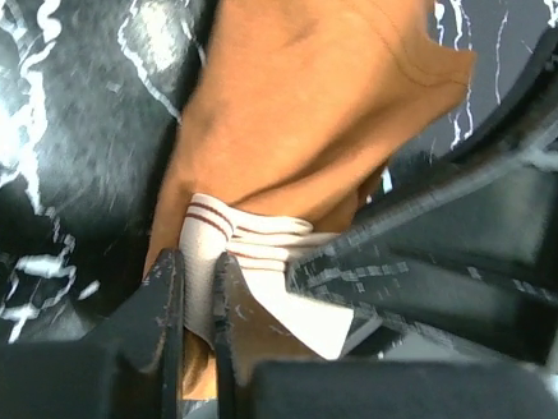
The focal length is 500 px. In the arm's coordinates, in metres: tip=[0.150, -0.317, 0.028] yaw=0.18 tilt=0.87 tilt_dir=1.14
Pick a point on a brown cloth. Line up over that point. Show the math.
Brown cloth: at (326, 72)
Where the gripper would land: (203, 266)
Gap right in the picture ≈ 0.041 m
Gap up in the picture ≈ 0.058 m
Picture right, in the arm's axes = (cos(yaw), sin(yaw)) = (cos(0.18), sin(0.18)) = (0.984, 0.179)
Picture up, in the arm's axes = (-sin(yaw), cos(yaw)) = (-0.179, 0.984)
Move = gap right × picture right + gap up × picture up = 0.041 × (0.984, 0.179) + 0.058 × (-0.179, 0.984) = (0.030, 0.064) m
Target = tip + move = (0.150, -0.317) + (0.030, 0.064) = (0.180, -0.253) m
Length of the move = √(0.030² + 0.064²) = 0.071 m
Lined up before the move (within 0.02 m)? 0.071 ≥ 0.02, so no
